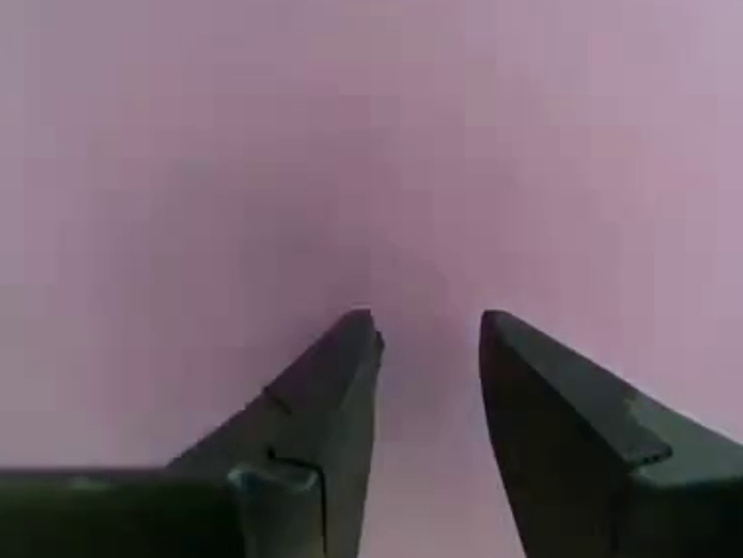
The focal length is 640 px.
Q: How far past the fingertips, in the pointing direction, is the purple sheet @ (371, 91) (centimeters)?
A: 1.7 centimeters
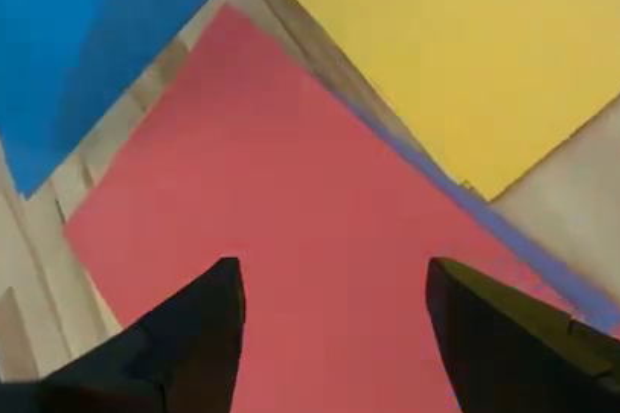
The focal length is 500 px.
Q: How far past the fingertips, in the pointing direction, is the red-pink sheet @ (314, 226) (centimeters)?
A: 18.5 centimeters
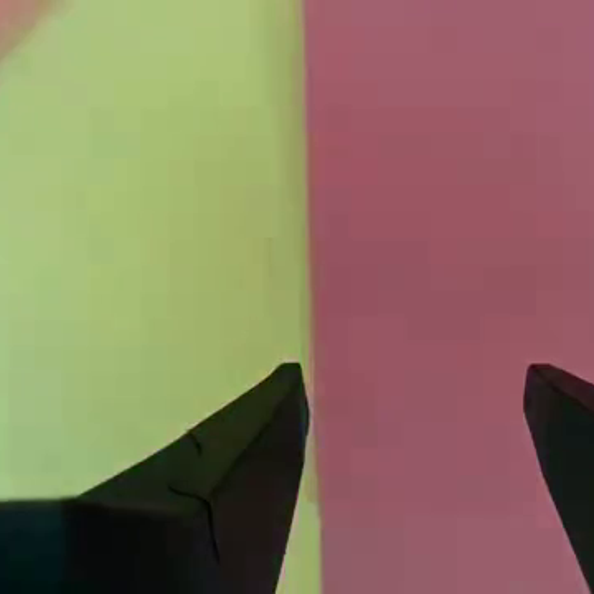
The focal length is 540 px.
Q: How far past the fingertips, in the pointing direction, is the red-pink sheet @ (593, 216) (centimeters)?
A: 3.3 centimeters
